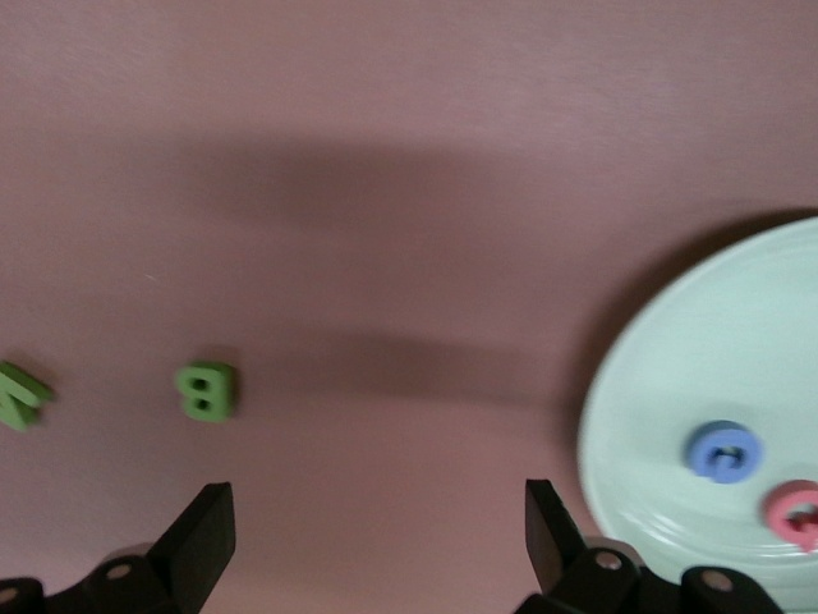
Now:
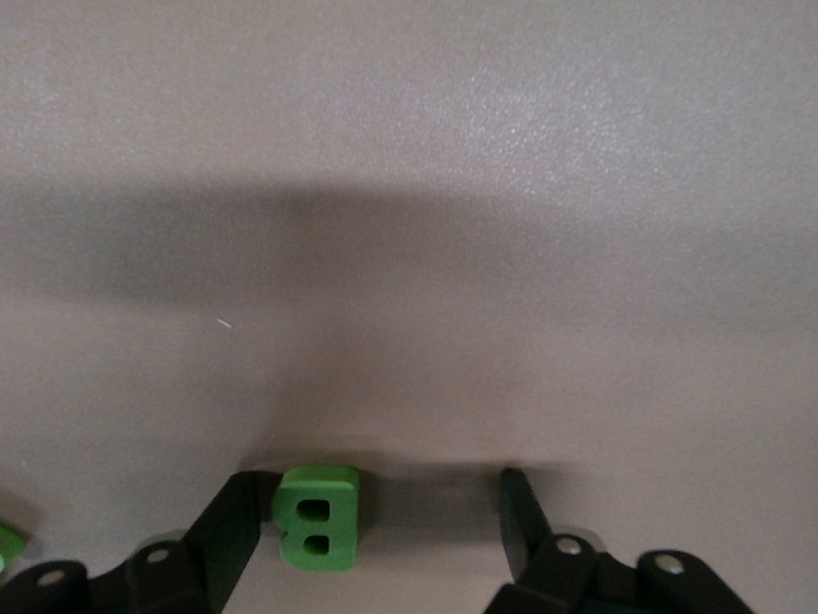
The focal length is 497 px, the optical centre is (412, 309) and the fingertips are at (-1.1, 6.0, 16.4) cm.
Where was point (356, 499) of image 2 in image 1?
[228, 379]
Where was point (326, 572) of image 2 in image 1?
[211, 422]
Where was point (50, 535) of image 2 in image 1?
[66, 390]
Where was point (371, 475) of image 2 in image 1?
[237, 368]
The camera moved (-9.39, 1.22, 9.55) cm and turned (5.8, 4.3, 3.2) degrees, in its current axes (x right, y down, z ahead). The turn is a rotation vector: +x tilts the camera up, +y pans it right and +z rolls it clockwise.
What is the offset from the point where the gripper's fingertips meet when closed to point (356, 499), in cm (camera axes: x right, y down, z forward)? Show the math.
Same point in image 1: (228, 379)
Lens distortion: small
Corrected for the turn = (228, 379) rotated by (-5.8, -4.3, -3.2) degrees = (186, 446)
Disparity in x = 186 - 356 = -170 px
Pixels from centre = 186 - 412 = -226 px
Depth = (focal length · move right - pixels from centre · move ahead) / disparity = (497 · (-9.39) - (-226) · 9.55) / (-170) = (-4666.83 - (-2158.3)) / (-170) = -2508.53 / (-170) = 14.8 cm
Right of the camera = (x - centre x) · depth / focal length = (356 - 412) · 14.8 / 497 = -1.7 cm
Down from the camera = (y - centre y) · depth / focal length = (499 - 309) · 14.8 / 497 = 5.7 cm
Offset = (right, down, depth) - fingertips = (-1.7, 5.7, 14.8) - (-1.1, 6.0, 16.4) = (-0.6, -0.3, -1.6) cm
Between the fingers? yes
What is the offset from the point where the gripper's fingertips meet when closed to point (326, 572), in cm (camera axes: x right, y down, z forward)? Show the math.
Same point in image 1: (211, 422)
Lens distortion: small
Corrected for the turn = (211, 422) rotated by (-5.8, -4.3, -3.2) degrees = (168, 494)
Disparity in x = 168 - 326 = -158 px
Pixels from centre = 168 - 412 = -244 px
Depth = (focal length · move right - pixels from centre · move ahead) / disparity = (497 · (-9.39) - (-244) · 9.55) / (-158) = (-4666.83 - (-2330.2)) / (-158) = -2336.63 / (-158) = 14.8 cm
Right of the camera = (x - centre x) · depth / focal length = (326 - 412) · 14.8 / 497 = -2.6 cm
Down from the camera = (y - centre y) · depth / focal length = (572 - 309) · 14.8 / 497 = 7.8 cm
Offset = (right, down, depth) - fingertips = (-2.6, 7.8, 14.8) - (-1.1, 6.0, 16.4) = (-1.5, 1.8, -1.6) cm
Between the fingers? maybe
